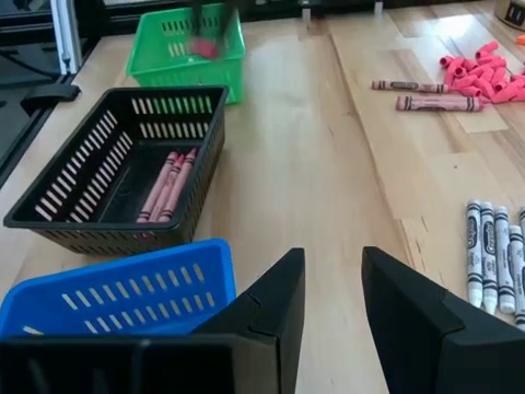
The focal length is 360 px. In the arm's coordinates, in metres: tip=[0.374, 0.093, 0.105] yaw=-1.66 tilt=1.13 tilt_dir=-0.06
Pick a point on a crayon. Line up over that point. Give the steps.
Crayon: pixel (151, 198)
Going straight down, the gripper lands at: (336, 382)
Offset right in the picture ≈ -0.138 m
Offset up in the picture ≈ 0.133 m
Picture right, in the arm's axes = (cos(yaw), sin(yaw)) = (cos(-1.66), sin(-1.66)) = (-0.089, -0.996)
Picture up, in the arm's axes = (-sin(yaw), cos(yaw)) = (0.996, -0.089)
Move = offset right × picture right + offset up × picture up = -0.138 × (-0.089, -0.996) + 0.133 × (0.996, -0.089) = (0.145, 0.126) m
New position = tip + move = (0.374, 0.093) + (0.145, 0.126) = (0.519, 0.219) m
Distance to move = √(0.145² + 0.126²) = 0.192 m
Lined up already (within 0.02 m)? 0.192 ≥ 0.02, so no
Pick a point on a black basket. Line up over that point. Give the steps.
Black basket: pixel (79, 206)
Going straight down, the gripper lands at: (336, 382)
Offset right in the picture ≈ -0.186 m
Offset up in the picture ≈ 0.118 m
Picture right, in the arm's axes = (cos(yaw), sin(yaw)) = (cos(-1.66), sin(-1.66)) = (-0.089, -0.996)
Picture up, in the arm's axes = (-sin(yaw), cos(yaw)) = (0.996, -0.089)
Move = offset right × picture right + offset up × picture up = -0.186 × (-0.089, -0.996) + 0.118 × (0.996, -0.089) = (0.134, 0.175) m
New position = tip + move = (0.374, 0.093) + (0.134, 0.175) = (0.508, 0.268) m
Distance to move = √(0.134² + 0.175²) = 0.220 m
Lined up already (within 0.02 m)? 0.220 ≥ 0.02, so no
